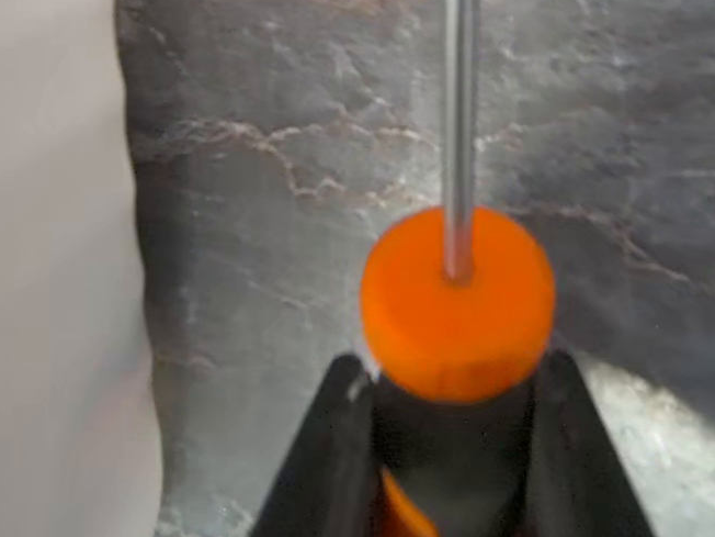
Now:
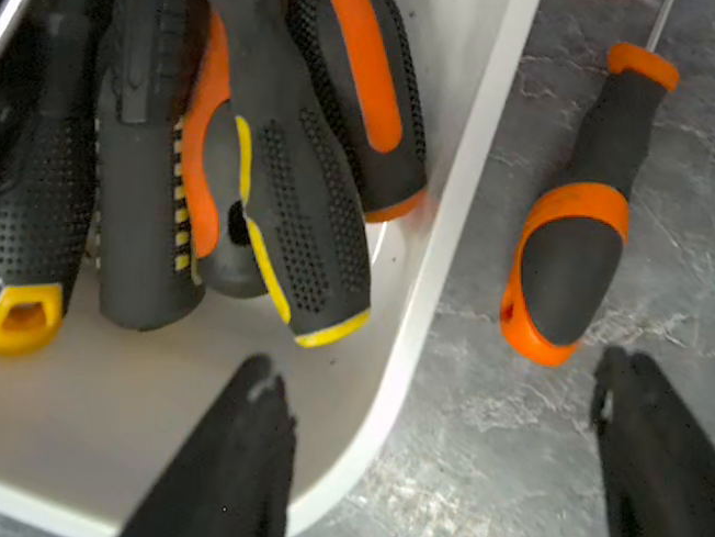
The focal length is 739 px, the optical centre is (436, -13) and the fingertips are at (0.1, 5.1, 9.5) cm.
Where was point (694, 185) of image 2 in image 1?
[605, 312]
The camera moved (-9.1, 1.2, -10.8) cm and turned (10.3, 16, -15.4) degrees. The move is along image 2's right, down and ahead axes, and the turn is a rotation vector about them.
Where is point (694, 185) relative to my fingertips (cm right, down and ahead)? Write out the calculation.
Match in image 1: (605, 312)
Lens distortion: small
With the camera's turn undone = (605, 312) rotated by (-10.3, -16, 15.4) degrees = (284, 491)
Disparity in x = 284 - 694 = -410 px
Pixels from centre = 284 - 436 = -152 px
Depth = (focal length * move right - pixels from centre * move ahead) / disparity = (739 * (-9.1) - (-152) * (-10.8)) / (-410) = (-6724.9 - 1641.6) / (-410) = -8366.5 / (-410) = 20.4 cm
Right of the camera: about 7.1 cm
Down from the camera: about 5.1 cm
From the fingertips = (right, down, depth) - fingertips = (7.1, 5.1, 20.4) - (0.1, 5.1, 9.5) = (7.0, 0.0, 10.9) cm
Between the fingers? no
